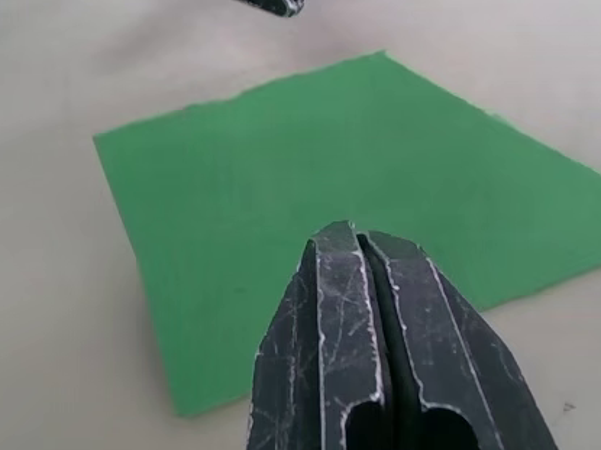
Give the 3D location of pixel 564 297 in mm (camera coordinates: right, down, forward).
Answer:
(71, 19, 152)

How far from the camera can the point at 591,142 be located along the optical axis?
0.569ft

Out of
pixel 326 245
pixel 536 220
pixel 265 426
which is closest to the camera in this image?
pixel 265 426

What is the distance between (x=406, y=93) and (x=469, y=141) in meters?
0.03

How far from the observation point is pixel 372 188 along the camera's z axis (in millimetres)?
166

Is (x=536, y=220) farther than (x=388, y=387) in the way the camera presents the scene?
Yes

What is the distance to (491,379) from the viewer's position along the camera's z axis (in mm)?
63

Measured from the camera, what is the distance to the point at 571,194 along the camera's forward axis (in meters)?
0.17

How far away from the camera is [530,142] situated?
0.17 metres

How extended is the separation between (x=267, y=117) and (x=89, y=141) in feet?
0.20

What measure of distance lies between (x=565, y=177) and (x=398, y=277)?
11.7 centimetres

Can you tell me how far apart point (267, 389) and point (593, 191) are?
138 mm

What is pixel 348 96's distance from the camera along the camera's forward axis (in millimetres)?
188

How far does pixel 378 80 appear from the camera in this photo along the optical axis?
0.19 metres

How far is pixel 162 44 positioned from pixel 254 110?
49 millimetres

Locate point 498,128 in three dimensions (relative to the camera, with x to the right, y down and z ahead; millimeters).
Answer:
(63, -31, 177)

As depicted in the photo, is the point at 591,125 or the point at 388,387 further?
the point at 591,125

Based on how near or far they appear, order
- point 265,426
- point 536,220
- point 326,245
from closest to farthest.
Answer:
point 265,426
point 326,245
point 536,220

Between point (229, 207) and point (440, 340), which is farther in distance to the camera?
point (229, 207)

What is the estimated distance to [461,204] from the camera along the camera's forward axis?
6.51 inches

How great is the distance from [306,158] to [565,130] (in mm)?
84

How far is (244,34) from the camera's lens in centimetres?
20.6

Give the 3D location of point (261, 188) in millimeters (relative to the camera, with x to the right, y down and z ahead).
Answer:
(-11, -11, 167)
